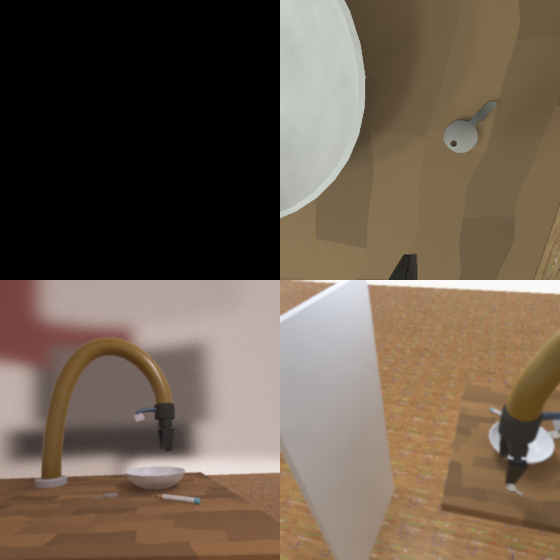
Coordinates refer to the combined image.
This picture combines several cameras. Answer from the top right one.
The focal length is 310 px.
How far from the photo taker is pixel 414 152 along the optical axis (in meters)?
0.192

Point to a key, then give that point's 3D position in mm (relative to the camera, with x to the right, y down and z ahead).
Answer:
[465,129], at (28, -6, 181)

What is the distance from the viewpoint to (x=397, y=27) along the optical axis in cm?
16.9

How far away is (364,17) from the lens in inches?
6.65

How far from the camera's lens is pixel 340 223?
0.214m

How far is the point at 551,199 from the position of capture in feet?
0.639
